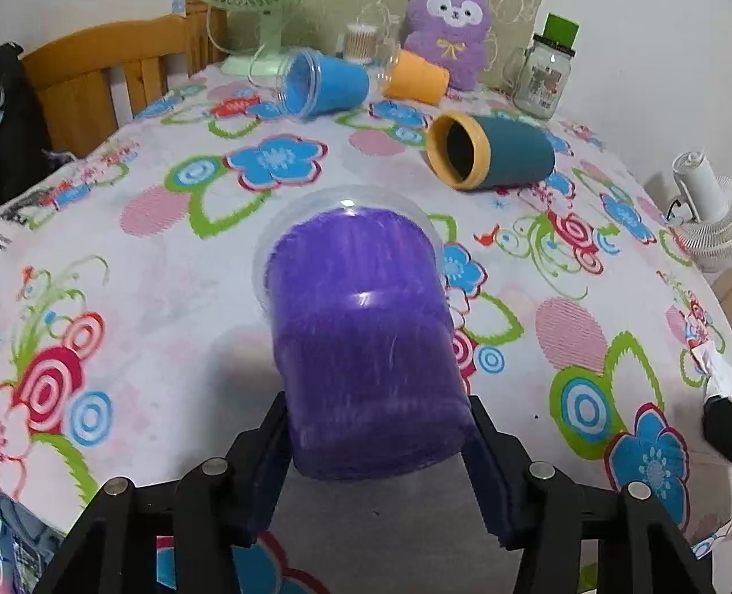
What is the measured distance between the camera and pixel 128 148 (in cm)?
26.9

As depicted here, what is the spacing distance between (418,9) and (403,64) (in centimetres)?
19.9

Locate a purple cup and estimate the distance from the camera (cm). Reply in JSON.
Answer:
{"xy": [365, 332], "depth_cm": 9.2}

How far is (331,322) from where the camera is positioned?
9.4cm

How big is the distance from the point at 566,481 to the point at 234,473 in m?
0.08

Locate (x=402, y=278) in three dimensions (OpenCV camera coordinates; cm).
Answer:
(1.0, -0.5, 10.0)

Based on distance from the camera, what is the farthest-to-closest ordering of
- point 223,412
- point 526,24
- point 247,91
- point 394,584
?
point 526,24 → point 247,91 → point 223,412 → point 394,584

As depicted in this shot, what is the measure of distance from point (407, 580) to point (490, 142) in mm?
270

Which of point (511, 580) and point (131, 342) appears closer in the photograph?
point (511, 580)

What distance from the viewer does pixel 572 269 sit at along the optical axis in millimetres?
228

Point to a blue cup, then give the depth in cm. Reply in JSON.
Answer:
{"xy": [323, 87], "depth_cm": 29.1}

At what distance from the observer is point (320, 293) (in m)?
0.10

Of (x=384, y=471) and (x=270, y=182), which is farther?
(x=270, y=182)

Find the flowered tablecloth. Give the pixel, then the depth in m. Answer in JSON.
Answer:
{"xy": [154, 275], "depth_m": 0.177}

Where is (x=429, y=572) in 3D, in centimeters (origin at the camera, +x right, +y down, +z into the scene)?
(2.4, 10.5, 10.3)

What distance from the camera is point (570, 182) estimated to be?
326 millimetres

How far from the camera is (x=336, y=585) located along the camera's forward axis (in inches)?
3.80

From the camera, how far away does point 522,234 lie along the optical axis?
0.24 meters

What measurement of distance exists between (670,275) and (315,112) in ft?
1.31

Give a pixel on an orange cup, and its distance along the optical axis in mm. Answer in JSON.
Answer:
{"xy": [418, 76], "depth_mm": 363}

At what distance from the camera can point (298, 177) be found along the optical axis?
25.2 cm
